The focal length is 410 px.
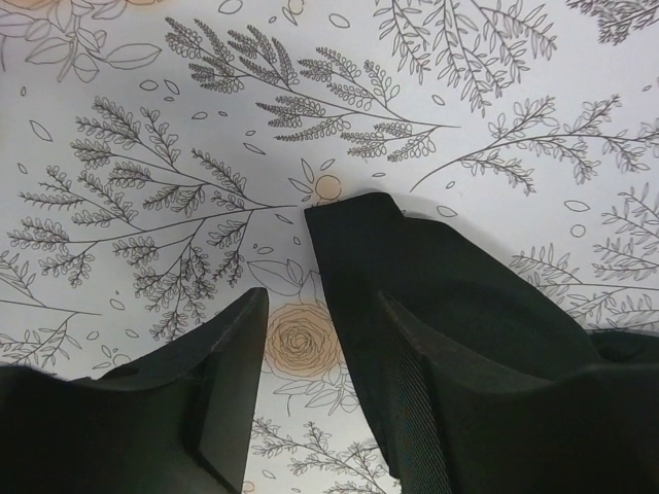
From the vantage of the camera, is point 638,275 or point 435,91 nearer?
point 435,91

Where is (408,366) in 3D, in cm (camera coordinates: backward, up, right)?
(-8.9, -2.6, 1.9)

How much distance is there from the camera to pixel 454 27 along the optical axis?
5.82 inches

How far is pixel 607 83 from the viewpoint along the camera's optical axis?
0.15m

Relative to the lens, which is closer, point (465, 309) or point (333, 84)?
point (333, 84)

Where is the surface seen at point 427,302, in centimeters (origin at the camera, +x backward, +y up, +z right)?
(-17.4, -2.2, 4.6)

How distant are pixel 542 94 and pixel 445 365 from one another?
12.9 cm

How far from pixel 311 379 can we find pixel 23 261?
138 millimetres

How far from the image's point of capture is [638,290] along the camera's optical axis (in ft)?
0.60

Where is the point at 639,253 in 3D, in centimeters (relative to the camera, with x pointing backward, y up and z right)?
(-17.7, -0.1, 14.1)

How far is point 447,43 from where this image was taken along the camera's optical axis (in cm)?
15.0

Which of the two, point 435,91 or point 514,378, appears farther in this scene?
point 435,91

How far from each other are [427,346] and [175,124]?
126 millimetres

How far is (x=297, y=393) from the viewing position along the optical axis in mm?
196

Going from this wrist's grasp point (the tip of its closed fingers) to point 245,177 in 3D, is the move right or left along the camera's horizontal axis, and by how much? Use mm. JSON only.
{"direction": "left", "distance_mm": 29}

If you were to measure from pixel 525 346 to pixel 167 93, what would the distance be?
18.1 cm

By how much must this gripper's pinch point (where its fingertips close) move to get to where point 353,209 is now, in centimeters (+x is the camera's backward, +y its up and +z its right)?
(-1.7, 3.5, 1.5)

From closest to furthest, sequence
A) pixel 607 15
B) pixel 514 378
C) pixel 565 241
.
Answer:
pixel 514 378 < pixel 607 15 < pixel 565 241

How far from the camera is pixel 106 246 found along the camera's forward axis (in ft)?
0.56

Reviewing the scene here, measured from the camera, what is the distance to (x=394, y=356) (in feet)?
0.34

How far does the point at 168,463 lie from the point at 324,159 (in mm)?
124

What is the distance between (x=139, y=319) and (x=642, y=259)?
227mm

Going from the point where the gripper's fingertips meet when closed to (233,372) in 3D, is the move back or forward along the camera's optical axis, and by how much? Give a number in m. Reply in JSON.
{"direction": "back", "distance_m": 0.052}

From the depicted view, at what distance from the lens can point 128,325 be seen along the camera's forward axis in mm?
183

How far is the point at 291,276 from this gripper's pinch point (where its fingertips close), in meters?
0.03

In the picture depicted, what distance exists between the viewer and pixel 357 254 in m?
0.17

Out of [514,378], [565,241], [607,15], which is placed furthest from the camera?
[565,241]
